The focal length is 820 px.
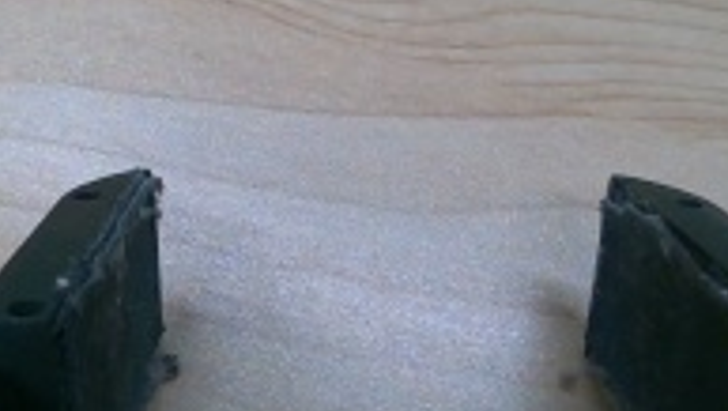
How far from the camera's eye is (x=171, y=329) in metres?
0.11

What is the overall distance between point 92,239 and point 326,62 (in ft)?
0.21

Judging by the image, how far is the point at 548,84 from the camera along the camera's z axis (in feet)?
0.43

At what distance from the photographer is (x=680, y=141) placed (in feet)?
0.42

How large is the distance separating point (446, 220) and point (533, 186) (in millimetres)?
14

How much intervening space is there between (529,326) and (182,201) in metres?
0.05

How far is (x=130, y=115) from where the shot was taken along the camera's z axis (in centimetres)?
12.2

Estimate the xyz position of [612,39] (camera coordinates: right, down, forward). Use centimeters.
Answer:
(4.0, -2.7, 13.6)

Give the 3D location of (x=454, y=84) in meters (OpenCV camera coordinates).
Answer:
(0.014, -0.019, 0.129)

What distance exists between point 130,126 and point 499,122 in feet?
0.18

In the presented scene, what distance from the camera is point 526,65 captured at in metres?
0.13

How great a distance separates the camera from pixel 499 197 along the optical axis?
11.9 centimetres

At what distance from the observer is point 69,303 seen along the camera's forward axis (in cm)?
6.5

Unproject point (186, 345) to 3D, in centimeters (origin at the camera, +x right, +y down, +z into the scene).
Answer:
(-2.3, 1.8, 10.5)

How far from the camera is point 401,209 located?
0.386 feet

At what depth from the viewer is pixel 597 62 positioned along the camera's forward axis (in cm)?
13.3

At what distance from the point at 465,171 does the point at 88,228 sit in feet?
0.20
